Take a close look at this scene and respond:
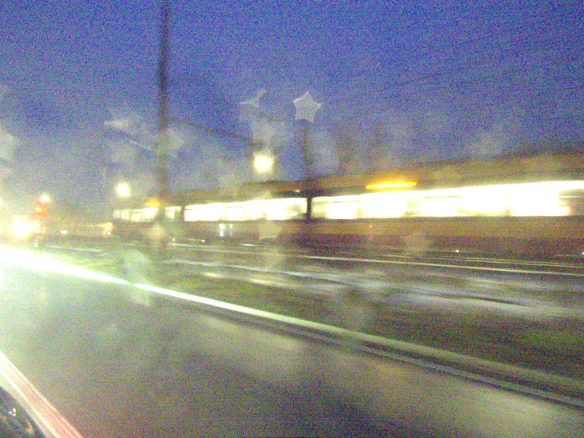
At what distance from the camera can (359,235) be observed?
15920 millimetres

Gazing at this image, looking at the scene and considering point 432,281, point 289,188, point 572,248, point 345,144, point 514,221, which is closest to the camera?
point 432,281

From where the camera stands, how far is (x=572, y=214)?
11.1 metres

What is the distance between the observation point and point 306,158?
66.7 m

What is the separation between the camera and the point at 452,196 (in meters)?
13.5

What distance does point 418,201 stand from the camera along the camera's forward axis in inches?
560

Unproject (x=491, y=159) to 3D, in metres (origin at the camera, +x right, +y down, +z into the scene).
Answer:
(7.03, -2.04, 12.82)

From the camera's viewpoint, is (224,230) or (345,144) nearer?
(224,230)

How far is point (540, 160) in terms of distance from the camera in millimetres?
11753

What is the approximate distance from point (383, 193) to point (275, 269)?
21.5ft

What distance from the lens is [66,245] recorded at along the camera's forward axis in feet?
77.0

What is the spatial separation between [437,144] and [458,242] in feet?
12.0

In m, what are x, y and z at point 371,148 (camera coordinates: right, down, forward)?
(9.45, -8.16, 43.55)

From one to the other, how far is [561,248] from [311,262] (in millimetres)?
7710

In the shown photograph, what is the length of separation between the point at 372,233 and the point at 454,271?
6.91m

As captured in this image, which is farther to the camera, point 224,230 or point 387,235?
point 224,230

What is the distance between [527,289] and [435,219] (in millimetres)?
6711

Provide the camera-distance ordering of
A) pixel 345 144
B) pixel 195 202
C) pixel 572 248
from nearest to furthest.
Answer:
pixel 572 248 < pixel 195 202 < pixel 345 144

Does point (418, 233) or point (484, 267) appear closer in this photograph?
point (484, 267)

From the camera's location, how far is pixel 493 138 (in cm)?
1262

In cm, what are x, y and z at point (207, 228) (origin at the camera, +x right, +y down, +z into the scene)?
(-536, 59, 2312)

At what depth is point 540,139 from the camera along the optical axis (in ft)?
38.5

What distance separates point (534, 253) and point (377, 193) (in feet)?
19.6
